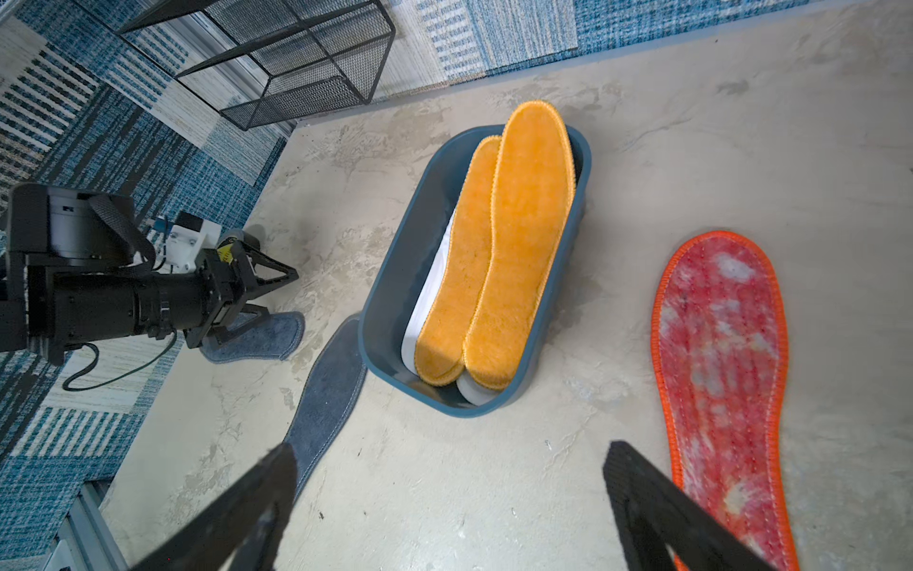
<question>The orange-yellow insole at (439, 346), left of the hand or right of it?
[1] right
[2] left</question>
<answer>2</answer>
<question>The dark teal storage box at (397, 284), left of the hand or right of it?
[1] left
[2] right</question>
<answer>1</answer>
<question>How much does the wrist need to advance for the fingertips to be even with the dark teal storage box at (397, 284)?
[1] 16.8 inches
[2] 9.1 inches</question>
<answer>2</answer>
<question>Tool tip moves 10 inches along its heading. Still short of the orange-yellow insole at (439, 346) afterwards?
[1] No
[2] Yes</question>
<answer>1</answer>
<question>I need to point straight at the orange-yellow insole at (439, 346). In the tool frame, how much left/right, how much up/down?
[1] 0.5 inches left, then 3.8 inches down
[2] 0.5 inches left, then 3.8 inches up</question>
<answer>1</answer>
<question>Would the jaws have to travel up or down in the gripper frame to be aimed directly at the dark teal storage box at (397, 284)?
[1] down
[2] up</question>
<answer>1</answer>
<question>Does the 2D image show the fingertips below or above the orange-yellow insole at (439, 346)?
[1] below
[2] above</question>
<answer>1</answer>
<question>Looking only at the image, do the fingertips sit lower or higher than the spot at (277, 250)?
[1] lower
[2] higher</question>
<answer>1</answer>
